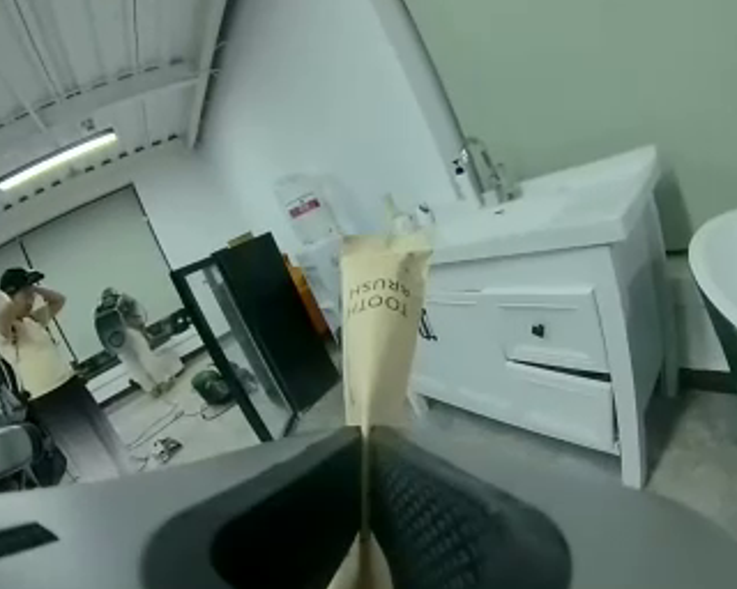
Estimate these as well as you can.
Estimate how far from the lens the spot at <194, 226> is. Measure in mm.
about 4459 millimeters
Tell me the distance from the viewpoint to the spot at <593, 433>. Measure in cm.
about 80.0 centimeters
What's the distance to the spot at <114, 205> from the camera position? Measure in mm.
about 3999 millimeters
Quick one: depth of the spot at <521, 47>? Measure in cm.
about 97.8 centimeters
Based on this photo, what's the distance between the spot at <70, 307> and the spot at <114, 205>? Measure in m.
about 1.473 meters
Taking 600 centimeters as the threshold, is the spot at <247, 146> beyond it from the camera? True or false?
false
